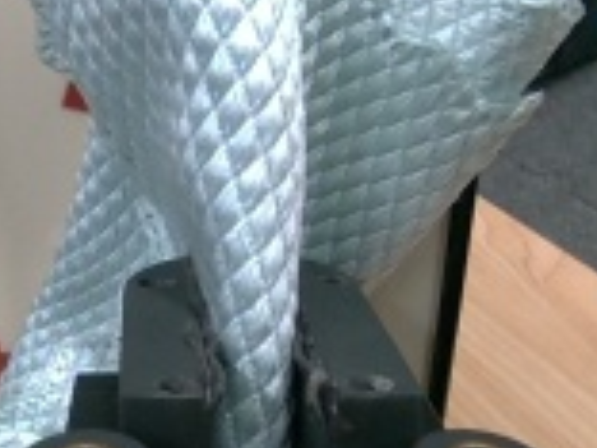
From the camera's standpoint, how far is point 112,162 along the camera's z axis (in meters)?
0.09

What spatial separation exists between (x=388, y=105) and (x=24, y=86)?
52 mm

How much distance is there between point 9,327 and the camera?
132 mm

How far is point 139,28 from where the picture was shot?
0.262 ft

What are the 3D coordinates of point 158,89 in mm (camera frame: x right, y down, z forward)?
(-14, -13, 82)

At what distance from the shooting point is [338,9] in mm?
93

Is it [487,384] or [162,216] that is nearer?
[162,216]

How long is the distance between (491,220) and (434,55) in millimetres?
352

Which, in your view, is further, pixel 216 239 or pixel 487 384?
pixel 487 384

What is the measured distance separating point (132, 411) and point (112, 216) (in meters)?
0.03

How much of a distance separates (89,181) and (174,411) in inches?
1.31

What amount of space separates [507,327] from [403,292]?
298 millimetres

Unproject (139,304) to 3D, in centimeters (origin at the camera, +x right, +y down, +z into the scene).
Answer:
(-1.7, 0.9, 8.7)

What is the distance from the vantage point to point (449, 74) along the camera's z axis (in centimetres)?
9.6

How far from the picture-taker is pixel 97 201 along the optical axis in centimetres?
9.4

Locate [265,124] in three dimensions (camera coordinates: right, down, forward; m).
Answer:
(-0.003, -0.009, 0.081)

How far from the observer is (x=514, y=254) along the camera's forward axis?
42.2cm

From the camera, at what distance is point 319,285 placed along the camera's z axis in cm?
9.4

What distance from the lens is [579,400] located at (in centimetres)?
36.0

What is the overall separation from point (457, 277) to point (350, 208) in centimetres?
1.6
